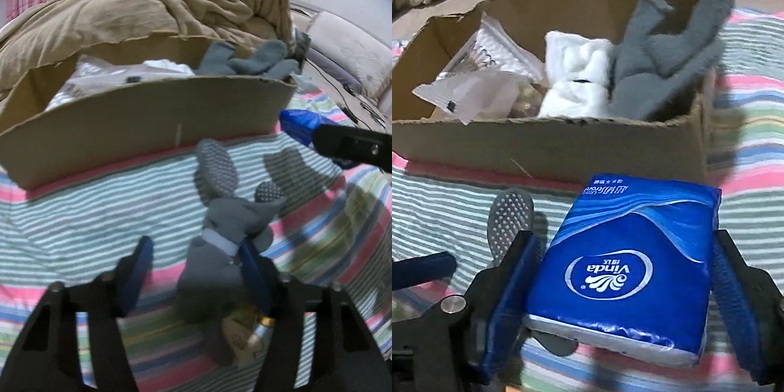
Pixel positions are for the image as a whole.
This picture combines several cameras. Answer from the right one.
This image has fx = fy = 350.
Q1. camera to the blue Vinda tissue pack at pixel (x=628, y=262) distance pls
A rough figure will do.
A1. The distance between the lens and the blue Vinda tissue pack at pixel (x=628, y=262) is 10 centimetres.

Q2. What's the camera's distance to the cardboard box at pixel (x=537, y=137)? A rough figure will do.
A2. From the lens, the cardboard box at pixel (x=537, y=137) is about 17 centimetres away.

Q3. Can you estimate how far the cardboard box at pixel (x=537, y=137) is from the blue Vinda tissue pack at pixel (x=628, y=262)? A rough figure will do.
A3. The cardboard box at pixel (x=537, y=137) lies at a distance from the blue Vinda tissue pack at pixel (x=628, y=262) of about 9 centimetres.

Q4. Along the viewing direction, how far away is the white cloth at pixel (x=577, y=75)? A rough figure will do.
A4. In this image, the depth of the white cloth at pixel (x=577, y=75) is roughly 21 centimetres.

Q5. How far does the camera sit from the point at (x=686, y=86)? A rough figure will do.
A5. From where the picture was taken, the point at (x=686, y=86) is about 14 centimetres away.

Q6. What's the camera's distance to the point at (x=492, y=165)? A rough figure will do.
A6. The range from the camera to the point at (x=492, y=165) is 23 centimetres.

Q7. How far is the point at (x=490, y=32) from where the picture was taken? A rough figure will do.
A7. Along the camera's viewing axis, the point at (x=490, y=32) is 25 centimetres out.

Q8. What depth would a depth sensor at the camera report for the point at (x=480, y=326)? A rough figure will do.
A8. The point at (x=480, y=326) lies at roughly 8 centimetres from the camera.

